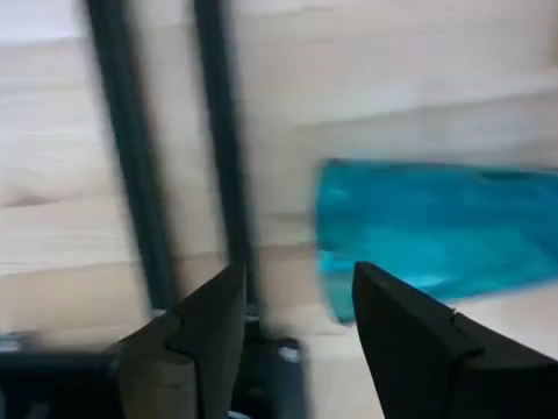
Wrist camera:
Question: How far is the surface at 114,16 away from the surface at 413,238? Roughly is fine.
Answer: 23 cm

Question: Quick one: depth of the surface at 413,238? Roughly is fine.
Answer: 26 cm

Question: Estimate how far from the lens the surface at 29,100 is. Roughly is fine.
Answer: 22 cm

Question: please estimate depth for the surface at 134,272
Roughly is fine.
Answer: 25 cm

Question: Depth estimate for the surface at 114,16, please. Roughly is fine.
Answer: 20 cm

